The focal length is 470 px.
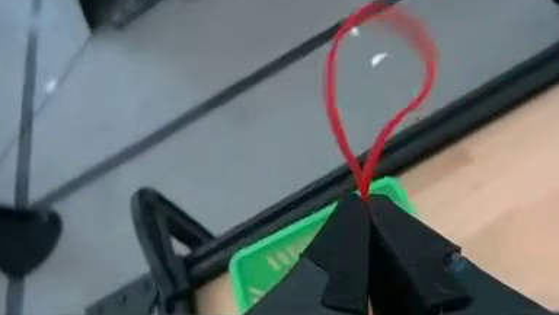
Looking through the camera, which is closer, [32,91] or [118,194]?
[118,194]

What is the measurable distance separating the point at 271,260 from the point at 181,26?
196.5 centimetres

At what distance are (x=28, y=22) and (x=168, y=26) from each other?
1.160 m

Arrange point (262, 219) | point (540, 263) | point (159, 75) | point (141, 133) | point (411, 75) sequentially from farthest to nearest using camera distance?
point (159, 75) > point (141, 133) > point (411, 75) > point (262, 219) > point (540, 263)

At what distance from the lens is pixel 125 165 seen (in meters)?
1.767

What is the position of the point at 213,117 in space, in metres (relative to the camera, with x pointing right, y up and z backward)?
(-0.230, 0.143, -1.699)

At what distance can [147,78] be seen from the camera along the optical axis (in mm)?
1998

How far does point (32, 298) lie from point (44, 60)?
4.364 feet

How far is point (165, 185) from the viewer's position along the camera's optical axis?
63.94 inches

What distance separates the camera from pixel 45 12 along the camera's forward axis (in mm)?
2778

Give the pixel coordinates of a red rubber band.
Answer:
[376,94]

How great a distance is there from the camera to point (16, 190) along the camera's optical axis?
1.980 metres

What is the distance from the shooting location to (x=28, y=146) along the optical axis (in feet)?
6.932

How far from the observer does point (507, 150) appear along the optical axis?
305mm

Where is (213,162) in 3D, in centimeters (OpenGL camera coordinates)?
(-21.3, -1.6, -157.9)

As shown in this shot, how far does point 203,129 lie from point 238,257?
143.8 centimetres

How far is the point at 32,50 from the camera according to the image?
8.492ft
